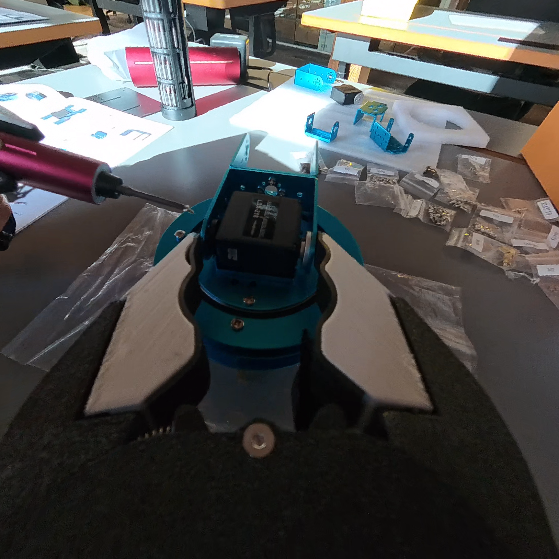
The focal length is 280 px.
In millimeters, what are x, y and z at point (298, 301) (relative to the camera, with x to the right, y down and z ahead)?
(9, 10, 137)

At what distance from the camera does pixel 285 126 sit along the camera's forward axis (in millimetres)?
427

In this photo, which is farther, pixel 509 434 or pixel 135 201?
pixel 135 201

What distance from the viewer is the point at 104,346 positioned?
7.3 centimetres

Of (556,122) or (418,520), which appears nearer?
(418,520)

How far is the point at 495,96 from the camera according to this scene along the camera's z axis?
1249 millimetres

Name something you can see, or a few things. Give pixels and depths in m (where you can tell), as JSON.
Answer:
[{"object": "red case", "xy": [210, 65], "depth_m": 0.480}, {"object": "instruction sheet", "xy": [75, 119], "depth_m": 0.382}, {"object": "clear plastic bag", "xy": [104, 283]}, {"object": "grey table", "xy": [4, 290], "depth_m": 0.211}, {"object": "screwdriver", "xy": [50, 165], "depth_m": 0.107}, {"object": "black bit holder", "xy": [164, 41], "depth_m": 0.341}]

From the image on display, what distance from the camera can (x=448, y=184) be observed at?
1.155ft

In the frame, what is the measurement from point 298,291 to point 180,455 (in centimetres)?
9.8

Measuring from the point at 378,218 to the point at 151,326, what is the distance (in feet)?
0.93

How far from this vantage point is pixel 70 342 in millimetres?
192

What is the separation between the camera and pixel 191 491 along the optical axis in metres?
0.05

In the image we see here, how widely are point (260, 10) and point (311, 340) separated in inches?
77.83

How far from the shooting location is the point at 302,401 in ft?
0.61

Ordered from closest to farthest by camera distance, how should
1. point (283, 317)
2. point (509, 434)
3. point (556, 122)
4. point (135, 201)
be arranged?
point (509, 434) < point (283, 317) < point (135, 201) < point (556, 122)

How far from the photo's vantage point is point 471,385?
7.0cm

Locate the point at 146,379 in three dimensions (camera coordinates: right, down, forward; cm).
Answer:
(-3.2, 2.4, 6.6)

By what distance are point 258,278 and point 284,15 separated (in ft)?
15.81
